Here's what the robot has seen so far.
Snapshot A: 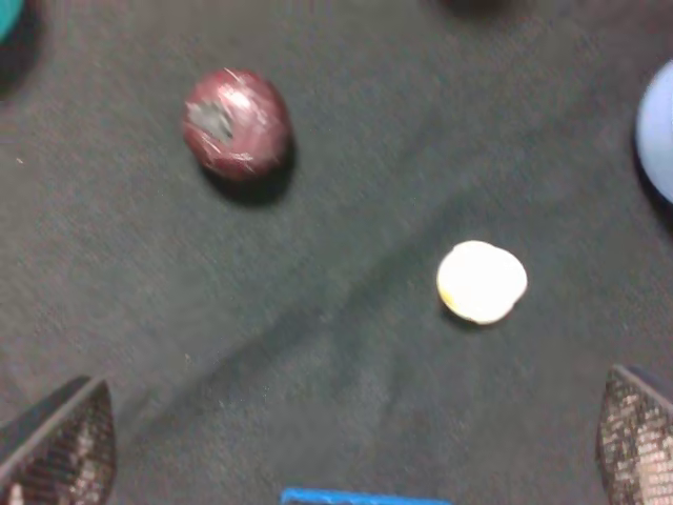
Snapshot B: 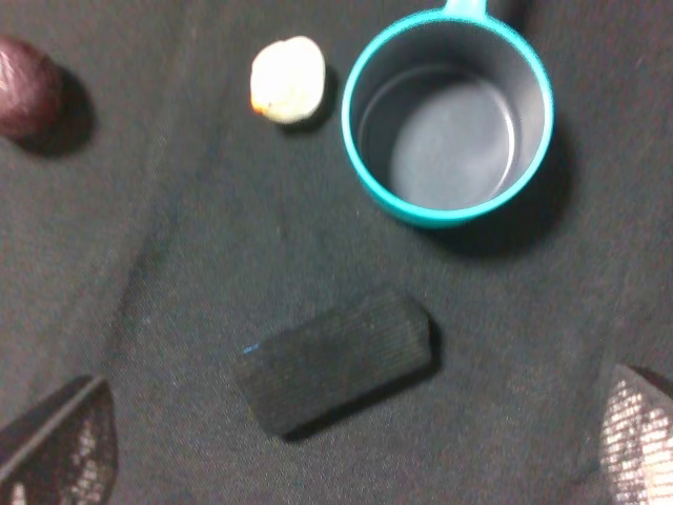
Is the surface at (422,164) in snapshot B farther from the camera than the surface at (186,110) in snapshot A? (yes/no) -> Yes
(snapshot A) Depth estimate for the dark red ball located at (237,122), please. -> 33.7 cm
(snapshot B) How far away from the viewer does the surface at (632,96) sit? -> 40.8 cm
